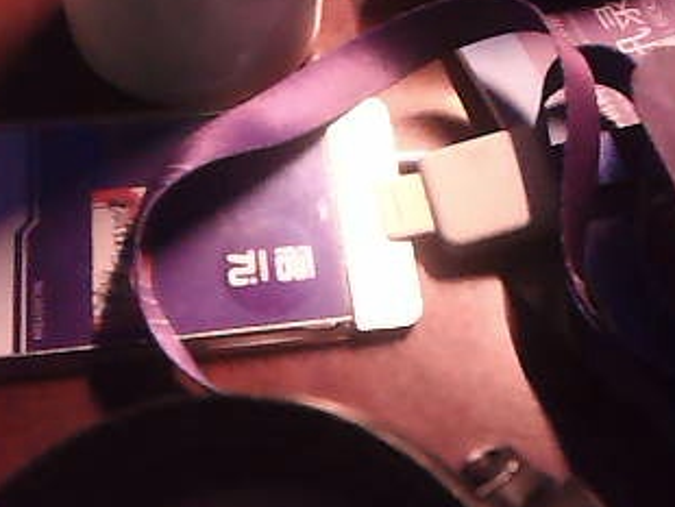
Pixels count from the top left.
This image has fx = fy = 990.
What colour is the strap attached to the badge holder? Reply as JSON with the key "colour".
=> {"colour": "purple"}
If I'm looking through this camera, how far away is the purple lanyard at (281, 112)?
=> 23.6 centimeters
Need depth of the spot at (602, 407) from the camera.
=> 21.7 centimeters
At what distance from the camera does the spot at (123, 299) appear?
=> 21.9 centimeters
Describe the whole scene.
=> A badge in a holder lies on a table with its strap looping over it. A pale rounded object is partly visible at the top left, and dark, cluttered items fill the right side. A dark curved shape covers part of the bottom edge.
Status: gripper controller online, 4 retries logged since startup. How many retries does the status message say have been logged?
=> The status message says 4 retries have been logged.
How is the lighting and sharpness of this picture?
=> The picture is grainy and soft, with a bright overexposed patch and deep shadows.
